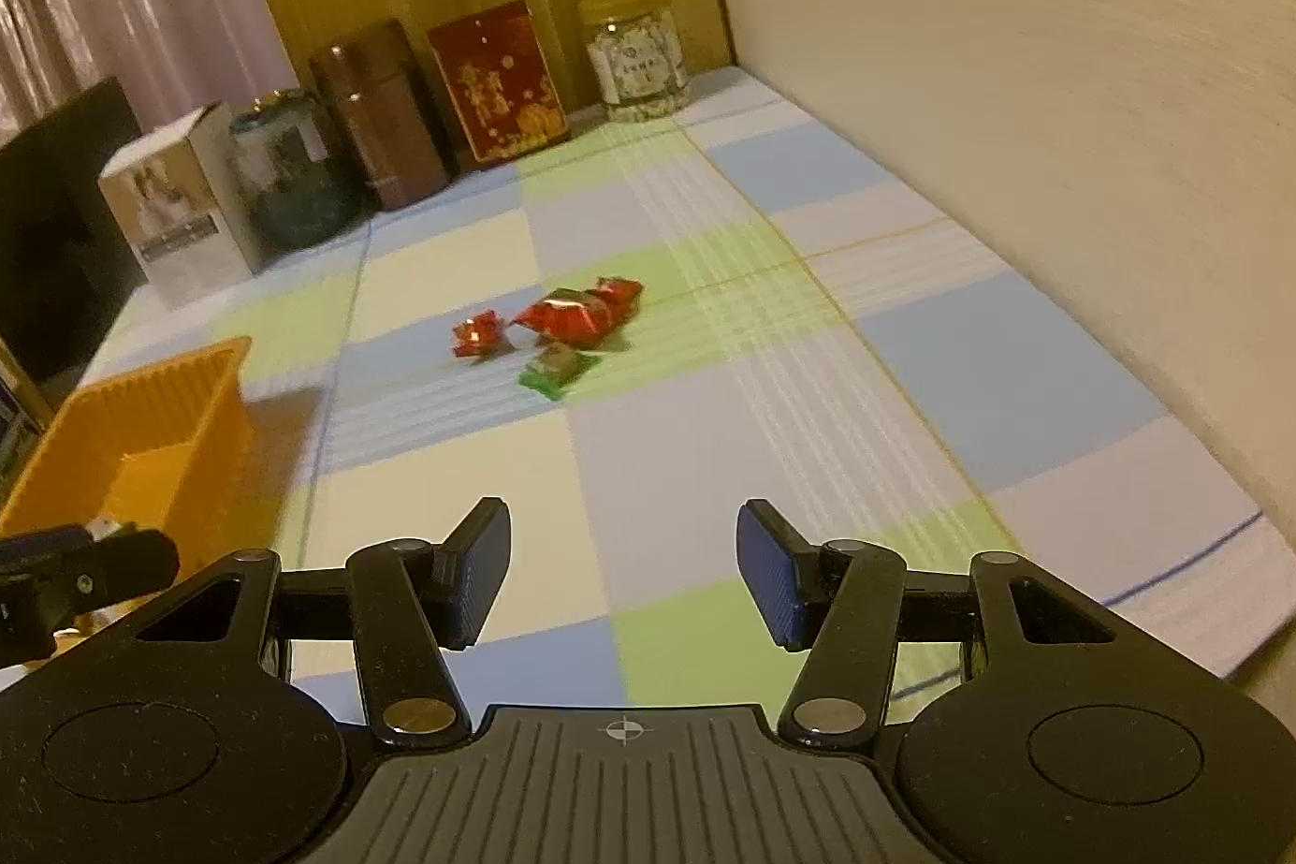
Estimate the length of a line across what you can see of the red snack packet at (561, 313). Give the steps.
Real size ≈ 5.4 cm
Endpoints: (532, 304), (611, 329)
Apparent size = √((611 − 532)² + (329 − 304)²) = 83 px
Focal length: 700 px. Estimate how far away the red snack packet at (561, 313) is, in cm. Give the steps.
Depth = focal length × real size ÷ apparent size = 700 × 5.4 ÷ 83 = 45.5 cm
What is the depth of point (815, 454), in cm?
33.4
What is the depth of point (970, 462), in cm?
30.1
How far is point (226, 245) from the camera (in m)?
0.674
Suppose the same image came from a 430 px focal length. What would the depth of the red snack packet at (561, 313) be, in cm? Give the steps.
Depth = focal length × real size ÷ apparent size = 430 × 5.4 ÷ 83 = 28.0 cm
